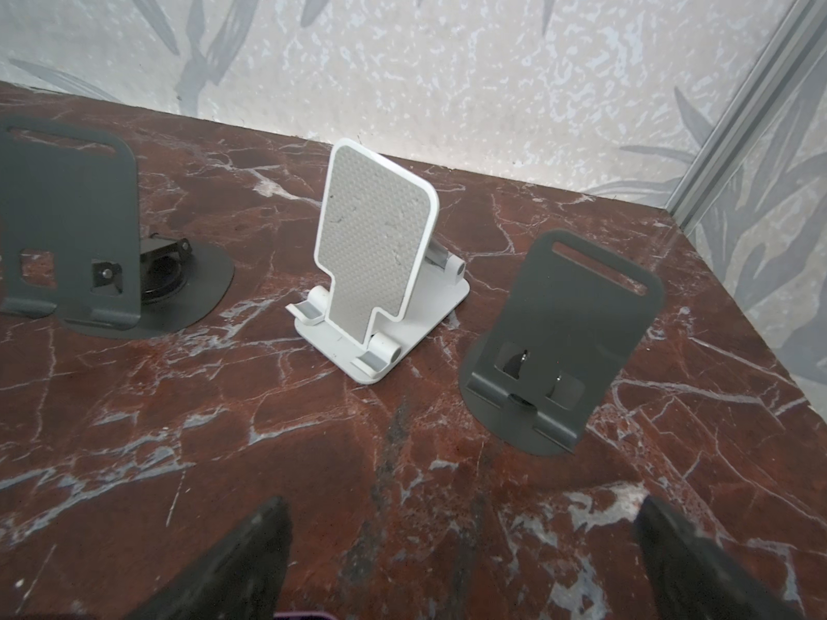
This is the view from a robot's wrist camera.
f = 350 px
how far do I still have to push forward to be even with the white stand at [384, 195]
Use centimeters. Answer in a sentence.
The forward distance from the fingertips along the tool axis to the white stand at [384, 195] is 11 cm.
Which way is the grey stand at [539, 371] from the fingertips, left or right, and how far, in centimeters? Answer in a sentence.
The lateral offset of the grey stand at [539, 371] from the gripper fingertips is 4 cm right.
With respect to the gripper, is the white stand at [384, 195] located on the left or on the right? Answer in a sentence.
For alignment with the white stand at [384, 195], the direction of travel is left.
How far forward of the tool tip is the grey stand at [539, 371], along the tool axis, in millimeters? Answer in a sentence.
Projected onto the approach axis, the distance from the fingertips to the grey stand at [539, 371] comes to 76 mm.
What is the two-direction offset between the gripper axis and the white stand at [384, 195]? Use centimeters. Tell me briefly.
Shift 3 cm left and 6 cm up.
